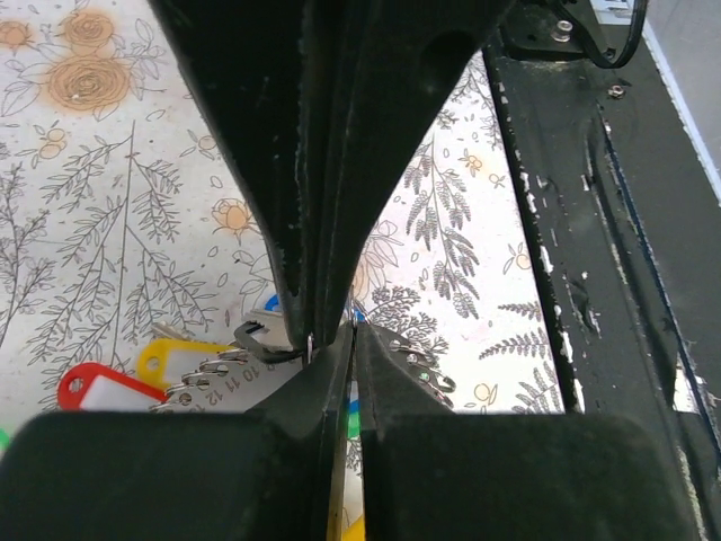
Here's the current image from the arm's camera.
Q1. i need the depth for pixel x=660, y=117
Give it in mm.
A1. 275 mm.

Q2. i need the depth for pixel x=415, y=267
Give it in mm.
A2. 217 mm.

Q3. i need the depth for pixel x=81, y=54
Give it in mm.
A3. 244 mm.

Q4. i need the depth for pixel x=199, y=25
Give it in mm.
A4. 49 mm.

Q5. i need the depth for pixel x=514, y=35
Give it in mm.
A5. 283 mm.

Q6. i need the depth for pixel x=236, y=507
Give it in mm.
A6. 30 mm.

